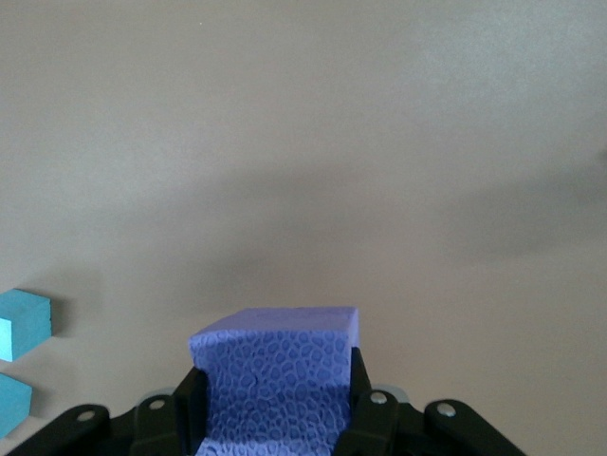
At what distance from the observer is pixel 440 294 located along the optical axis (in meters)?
0.40

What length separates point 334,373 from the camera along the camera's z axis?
4.85 inches

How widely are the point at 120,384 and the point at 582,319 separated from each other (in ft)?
1.91

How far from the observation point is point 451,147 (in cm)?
35.9

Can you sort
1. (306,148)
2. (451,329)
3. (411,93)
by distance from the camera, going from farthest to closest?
1. (451,329)
2. (306,148)
3. (411,93)

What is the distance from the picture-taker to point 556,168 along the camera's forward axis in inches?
13.68

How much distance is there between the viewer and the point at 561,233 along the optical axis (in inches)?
14.26

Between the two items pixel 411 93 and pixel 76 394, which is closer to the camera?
pixel 411 93

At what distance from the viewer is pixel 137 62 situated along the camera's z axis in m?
0.39

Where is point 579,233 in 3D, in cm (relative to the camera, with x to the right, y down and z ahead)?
(27.1, 0.4, 35.9)

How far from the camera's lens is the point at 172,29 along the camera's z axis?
14.75 inches

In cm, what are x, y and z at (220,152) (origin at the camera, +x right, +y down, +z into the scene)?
(-9.3, -8.4, 40.1)

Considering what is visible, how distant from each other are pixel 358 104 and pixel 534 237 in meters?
0.22

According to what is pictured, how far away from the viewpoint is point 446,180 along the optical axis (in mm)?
367

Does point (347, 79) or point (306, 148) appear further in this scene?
point (306, 148)

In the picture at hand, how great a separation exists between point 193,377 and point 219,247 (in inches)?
12.08

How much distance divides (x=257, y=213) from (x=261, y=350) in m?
0.29

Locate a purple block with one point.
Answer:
(274, 381)
